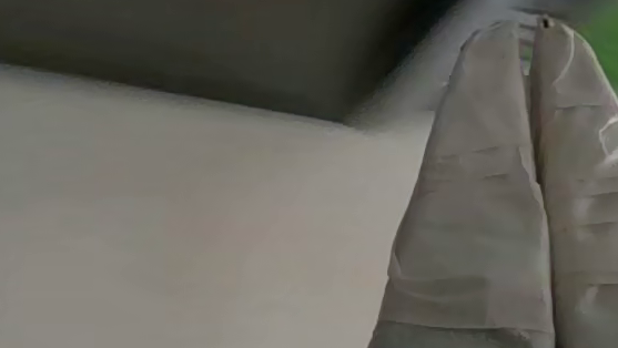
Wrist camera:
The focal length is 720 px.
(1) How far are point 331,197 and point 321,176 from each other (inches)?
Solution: 0.7
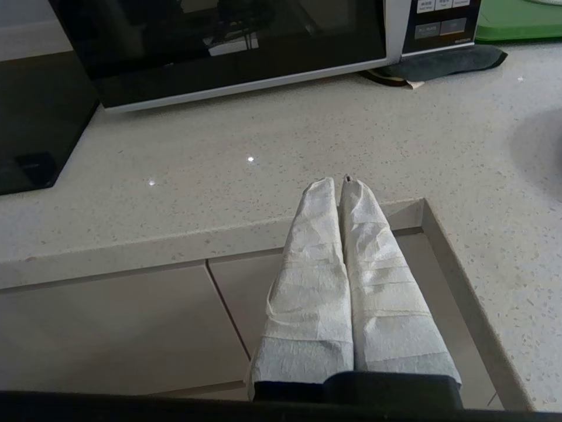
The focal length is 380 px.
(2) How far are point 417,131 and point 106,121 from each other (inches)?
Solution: 16.3
